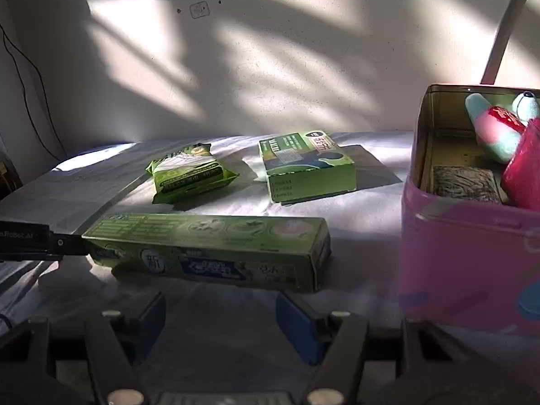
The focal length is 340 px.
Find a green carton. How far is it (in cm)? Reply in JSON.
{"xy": [261, 252], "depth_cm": 19.4}
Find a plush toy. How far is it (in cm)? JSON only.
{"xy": [498, 129], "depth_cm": 23.3}
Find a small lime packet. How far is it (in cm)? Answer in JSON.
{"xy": [187, 172], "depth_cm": 36.5}
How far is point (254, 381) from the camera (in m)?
0.154
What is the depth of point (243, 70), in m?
0.477
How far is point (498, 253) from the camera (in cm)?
11.0
